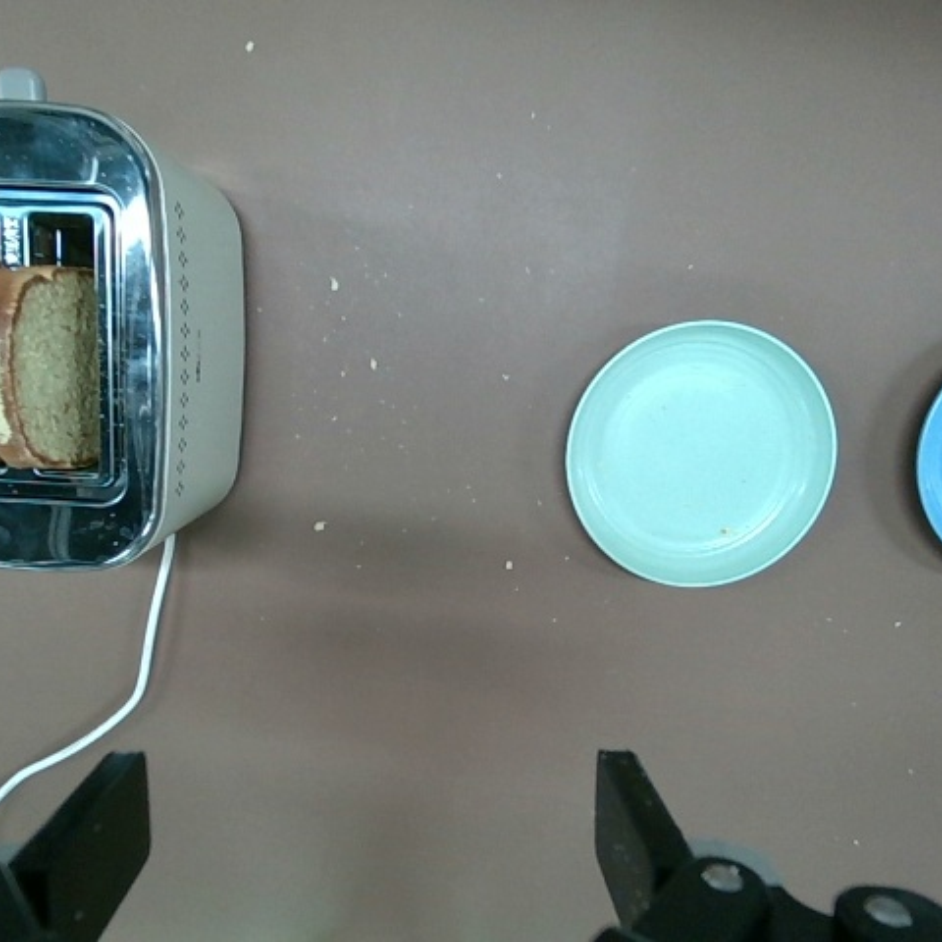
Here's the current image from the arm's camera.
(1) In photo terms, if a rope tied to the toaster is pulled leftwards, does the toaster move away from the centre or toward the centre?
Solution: away from the centre
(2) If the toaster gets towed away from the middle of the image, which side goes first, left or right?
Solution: left
